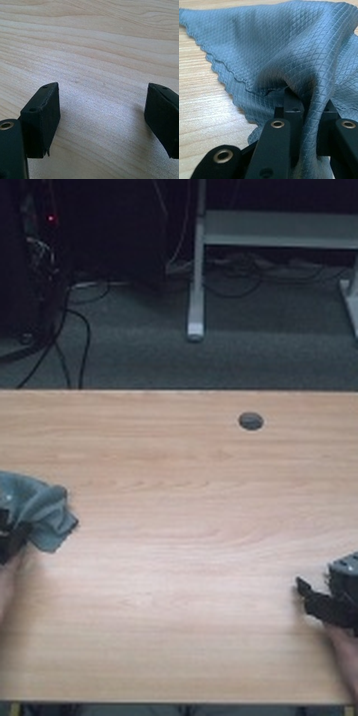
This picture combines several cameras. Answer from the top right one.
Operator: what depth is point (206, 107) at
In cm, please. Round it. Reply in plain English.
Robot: Point (206, 107) appears at a camera distance of 13cm.
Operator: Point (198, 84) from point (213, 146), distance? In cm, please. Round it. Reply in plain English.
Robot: A straight line from point (198, 84) to point (213, 146) would be 5cm long.
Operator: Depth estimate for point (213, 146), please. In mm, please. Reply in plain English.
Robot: In this image, the depth of point (213, 146) is roughly 112mm.
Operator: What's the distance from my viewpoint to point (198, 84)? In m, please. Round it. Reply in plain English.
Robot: Relative to the camera, point (198, 84) sits at a depth of 0.14m.
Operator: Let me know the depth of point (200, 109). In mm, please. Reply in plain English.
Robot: The range from the camera to point (200, 109) is 125mm.
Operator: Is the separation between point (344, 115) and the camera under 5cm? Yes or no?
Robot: No
